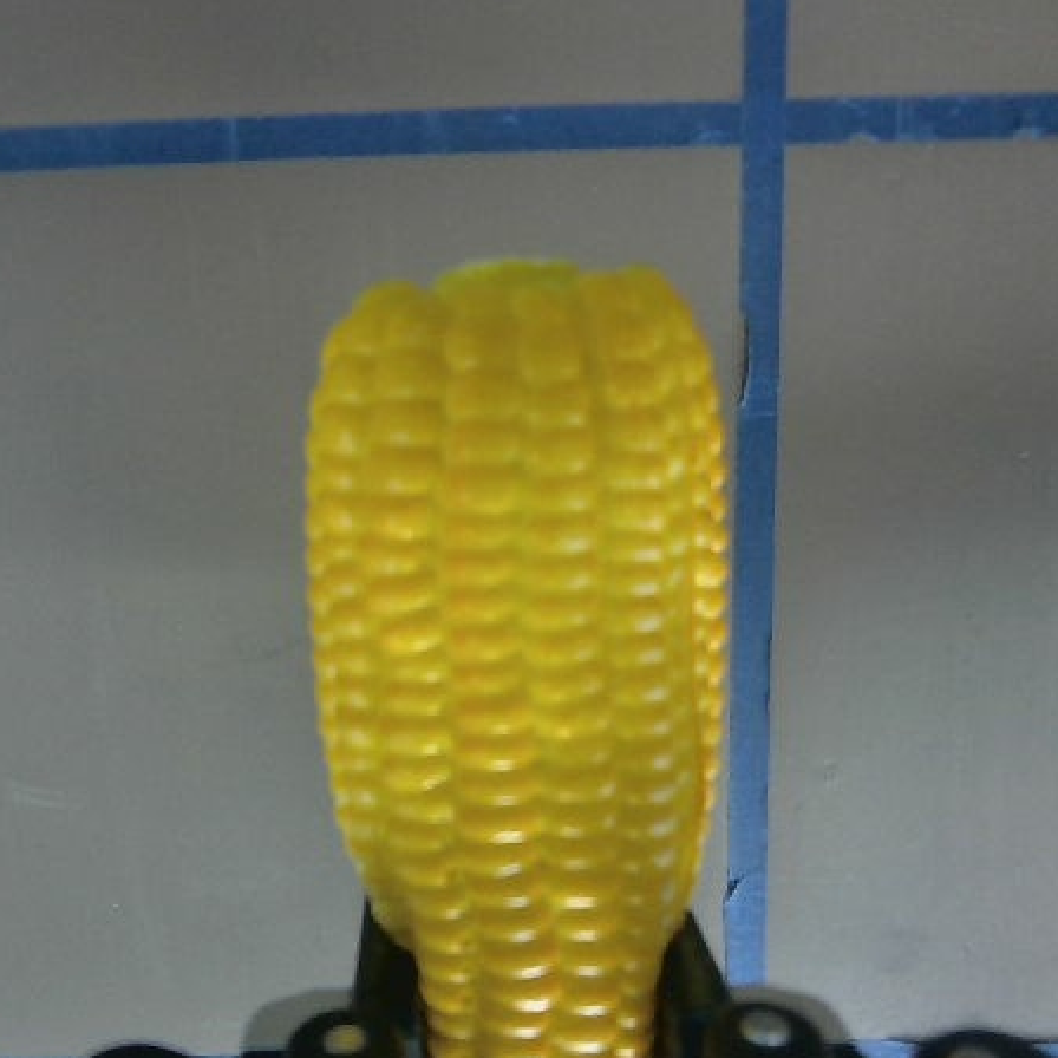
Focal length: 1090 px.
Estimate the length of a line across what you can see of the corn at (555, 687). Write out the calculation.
True span ≈ 4.9 cm
Edge pixels: (317, 687), (721, 687)
Span in the image = 721 − 317 = 404 px
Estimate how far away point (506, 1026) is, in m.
0.13
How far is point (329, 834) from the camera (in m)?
0.28
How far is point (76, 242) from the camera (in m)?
0.26
